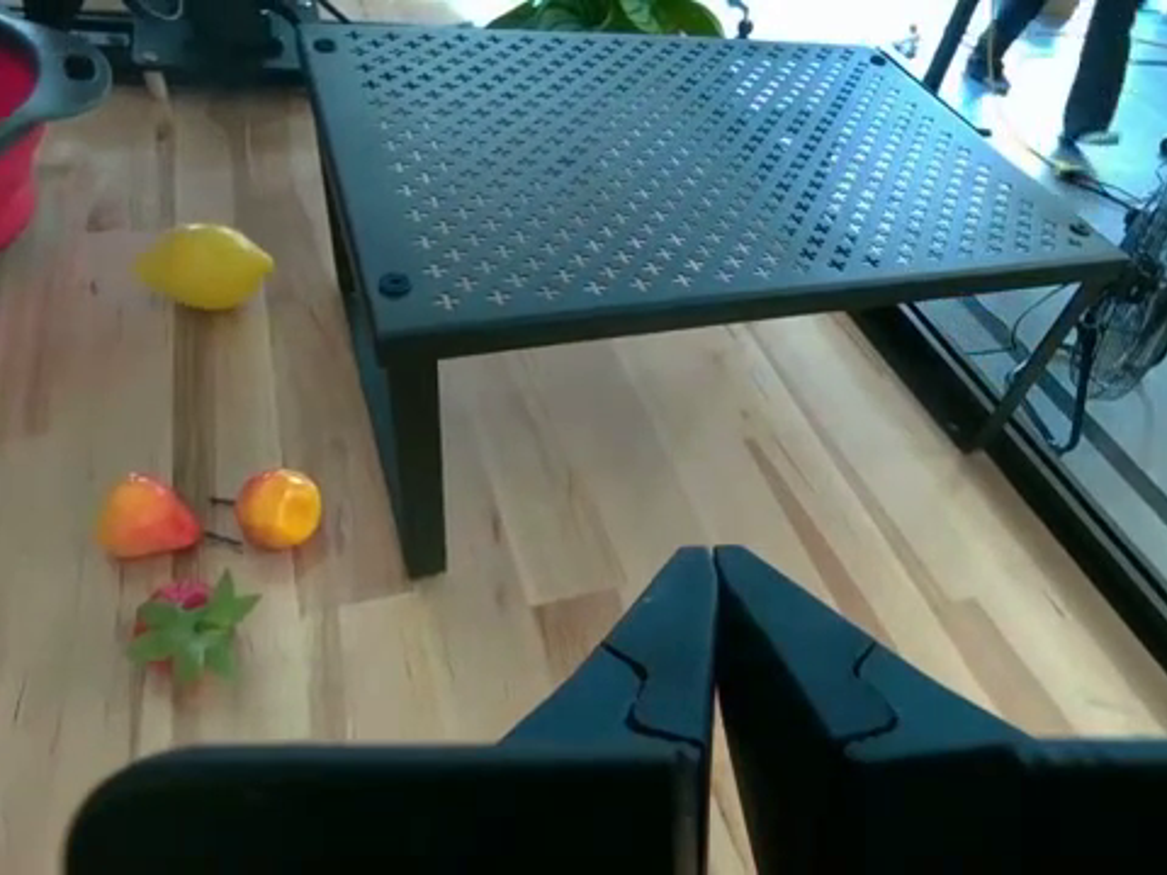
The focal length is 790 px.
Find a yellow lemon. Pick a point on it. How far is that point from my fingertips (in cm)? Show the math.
Where the fingertips would meet: at (724, 574), depth ~ 10.9 cm
Yellow lemon: at (203, 266), depth ~ 39.2 cm
Forward = object depth - fingertip depth = 39.2 - 10.9 = 28.3 cm
Right of the fingertips ~ -23.2 cm
Down from the fingertips ~ -10.5 cm
Total distance = sqrt(forward**2 + right**2 + down**2) = sqrt(28.3**2 + (-23.2)**2 + (-10.5)**2) = 38.1 cm
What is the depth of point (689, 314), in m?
0.265
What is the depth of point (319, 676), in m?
0.294
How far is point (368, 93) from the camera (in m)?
0.318
